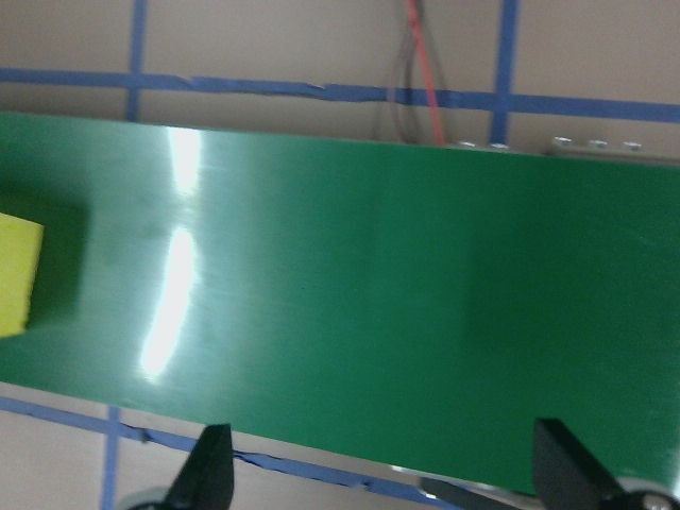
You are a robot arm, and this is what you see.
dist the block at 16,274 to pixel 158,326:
8.2 cm
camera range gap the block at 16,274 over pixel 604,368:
4.8 cm
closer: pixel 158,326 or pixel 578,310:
pixel 578,310
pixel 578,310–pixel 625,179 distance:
5.9 cm
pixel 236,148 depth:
24.2 cm
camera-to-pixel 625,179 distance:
20.6 cm
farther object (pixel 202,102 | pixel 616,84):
pixel 202,102
